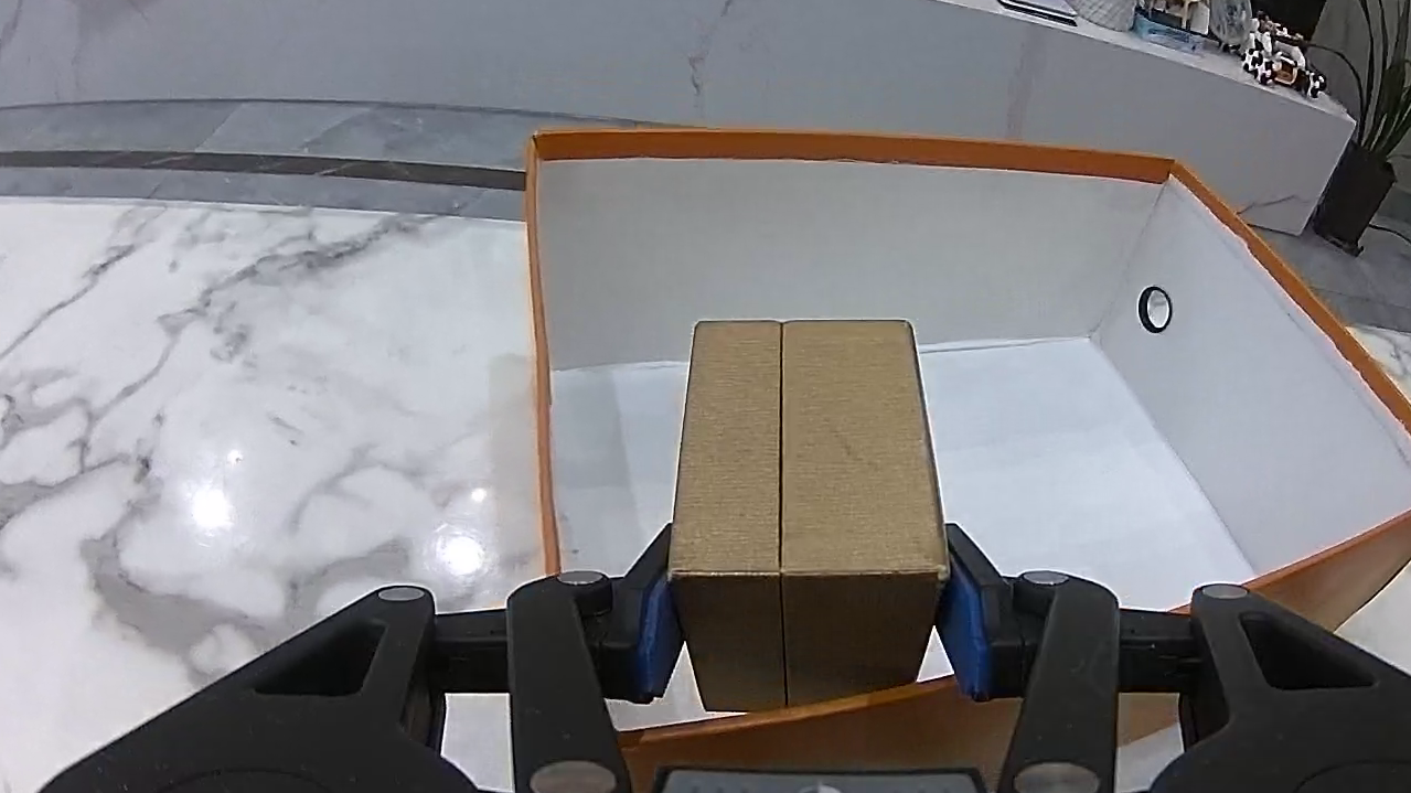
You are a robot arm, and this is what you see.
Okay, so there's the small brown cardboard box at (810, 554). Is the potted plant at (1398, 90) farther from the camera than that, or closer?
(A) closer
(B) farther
(B)
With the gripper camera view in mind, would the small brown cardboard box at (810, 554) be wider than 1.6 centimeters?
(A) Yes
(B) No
(A)
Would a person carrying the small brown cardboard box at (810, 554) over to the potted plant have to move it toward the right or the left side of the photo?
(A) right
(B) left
(A)
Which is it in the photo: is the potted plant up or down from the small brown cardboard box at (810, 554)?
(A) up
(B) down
(A)
